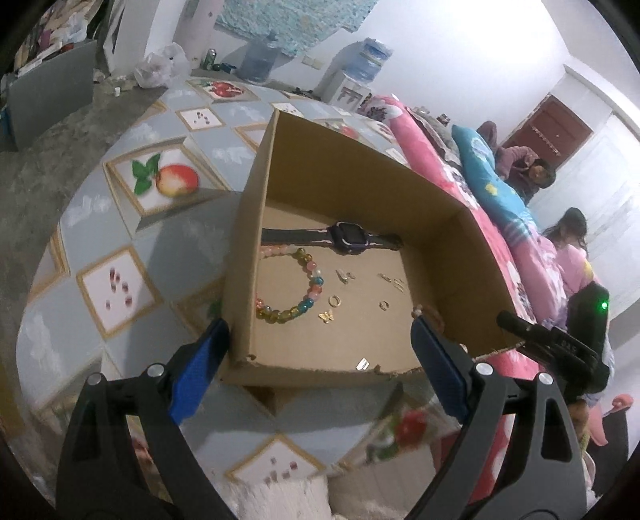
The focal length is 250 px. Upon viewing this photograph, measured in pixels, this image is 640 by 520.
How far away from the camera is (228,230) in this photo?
0.778ft

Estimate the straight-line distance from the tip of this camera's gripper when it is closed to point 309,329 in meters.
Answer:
0.100

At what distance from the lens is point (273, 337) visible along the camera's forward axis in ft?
0.663

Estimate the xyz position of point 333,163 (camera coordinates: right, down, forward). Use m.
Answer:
(0.014, -0.105, 0.265)

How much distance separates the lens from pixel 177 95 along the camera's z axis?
310 millimetres

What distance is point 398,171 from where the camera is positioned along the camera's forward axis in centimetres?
27.9

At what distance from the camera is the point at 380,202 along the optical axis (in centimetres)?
31.6

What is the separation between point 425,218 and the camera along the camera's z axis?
0.344 metres

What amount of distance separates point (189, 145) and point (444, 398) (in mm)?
354

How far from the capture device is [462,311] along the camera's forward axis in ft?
0.965

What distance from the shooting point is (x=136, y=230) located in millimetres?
182

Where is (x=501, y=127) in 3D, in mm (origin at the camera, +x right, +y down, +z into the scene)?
(2163, -1541, 2036)

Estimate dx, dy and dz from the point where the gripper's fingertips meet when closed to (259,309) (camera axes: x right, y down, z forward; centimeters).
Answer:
(-5.5, 1.3, 7.7)

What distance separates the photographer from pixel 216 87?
1.238 ft

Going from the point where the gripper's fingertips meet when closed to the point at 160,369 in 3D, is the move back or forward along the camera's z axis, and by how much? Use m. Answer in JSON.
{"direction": "back", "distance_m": 0.067}

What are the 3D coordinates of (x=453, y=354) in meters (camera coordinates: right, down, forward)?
(0.048, 0.037, 0.075)

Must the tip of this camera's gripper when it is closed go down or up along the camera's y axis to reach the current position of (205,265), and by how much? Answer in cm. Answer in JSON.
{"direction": "up", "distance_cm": 2.5}

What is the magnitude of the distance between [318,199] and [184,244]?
0.558 ft

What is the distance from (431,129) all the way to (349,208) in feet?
2.313

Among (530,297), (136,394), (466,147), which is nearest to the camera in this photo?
(136,394)

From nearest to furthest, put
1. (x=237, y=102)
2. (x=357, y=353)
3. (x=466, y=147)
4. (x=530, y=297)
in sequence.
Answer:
(x=357, y=353) < (x=237, y=102) < (x=530, y=297) < (x=466, y=147)

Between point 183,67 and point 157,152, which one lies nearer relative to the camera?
point 157,152

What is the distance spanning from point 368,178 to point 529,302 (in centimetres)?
65.6

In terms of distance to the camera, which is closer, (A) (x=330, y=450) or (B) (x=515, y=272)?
(A) (x=330, y=450)

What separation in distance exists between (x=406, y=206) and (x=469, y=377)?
0.291m

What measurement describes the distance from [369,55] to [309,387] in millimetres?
2138

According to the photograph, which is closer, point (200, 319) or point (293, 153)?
point (200, 319)
